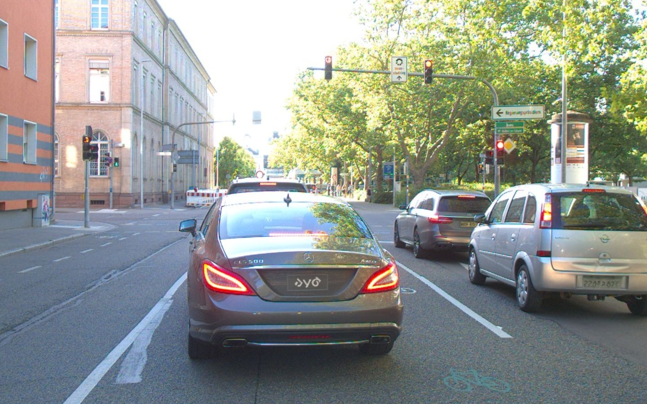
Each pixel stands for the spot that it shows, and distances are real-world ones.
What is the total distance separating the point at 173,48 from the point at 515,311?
53.4 metres

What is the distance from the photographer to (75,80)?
4341 centimetres

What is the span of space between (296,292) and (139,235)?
59.5 feet

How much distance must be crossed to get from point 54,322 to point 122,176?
36.5m

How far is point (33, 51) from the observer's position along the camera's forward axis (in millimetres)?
24943

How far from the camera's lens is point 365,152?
238 feet

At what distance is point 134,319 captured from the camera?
8.51 metres

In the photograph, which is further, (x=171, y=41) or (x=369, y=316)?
(x=171, y=41)

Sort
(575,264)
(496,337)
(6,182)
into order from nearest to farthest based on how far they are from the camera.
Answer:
1. (496,337)
2. (575,264)
3. (6,182)

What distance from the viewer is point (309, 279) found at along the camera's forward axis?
5.75 metres

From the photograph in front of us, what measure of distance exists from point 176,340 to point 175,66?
2176 inches

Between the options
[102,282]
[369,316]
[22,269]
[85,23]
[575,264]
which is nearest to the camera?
[369,316]

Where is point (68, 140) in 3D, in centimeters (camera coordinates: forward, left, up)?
(4340, 1530, 353)

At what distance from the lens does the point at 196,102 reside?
248ft

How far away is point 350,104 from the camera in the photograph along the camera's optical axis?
6550 centimetres

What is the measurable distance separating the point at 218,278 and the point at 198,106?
72610 mm

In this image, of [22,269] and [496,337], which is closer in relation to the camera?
[496,337]

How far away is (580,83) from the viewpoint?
158ft

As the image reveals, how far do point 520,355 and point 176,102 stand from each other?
57297mm

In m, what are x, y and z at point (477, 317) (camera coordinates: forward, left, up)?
(8.81, -1.83, -1.31)

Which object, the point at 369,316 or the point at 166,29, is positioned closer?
the point at 369,316

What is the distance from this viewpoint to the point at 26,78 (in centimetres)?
2384

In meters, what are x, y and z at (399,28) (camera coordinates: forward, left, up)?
(49.76, -5.14, 11.26)
